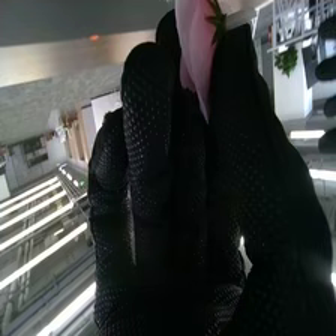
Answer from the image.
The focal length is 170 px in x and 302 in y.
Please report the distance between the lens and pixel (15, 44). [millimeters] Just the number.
200
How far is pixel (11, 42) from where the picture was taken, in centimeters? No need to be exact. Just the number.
20
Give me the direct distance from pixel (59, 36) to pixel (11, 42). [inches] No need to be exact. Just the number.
2
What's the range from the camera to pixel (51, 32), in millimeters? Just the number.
214
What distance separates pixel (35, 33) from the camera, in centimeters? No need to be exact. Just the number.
20
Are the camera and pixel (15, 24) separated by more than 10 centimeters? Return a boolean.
True
